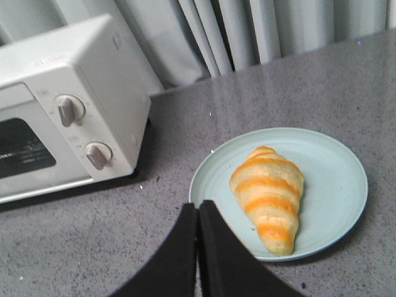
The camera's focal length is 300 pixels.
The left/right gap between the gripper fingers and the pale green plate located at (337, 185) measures six inches to the right.
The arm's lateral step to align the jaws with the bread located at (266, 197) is three inches to the right.
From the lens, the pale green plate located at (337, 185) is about fourteen inches away.
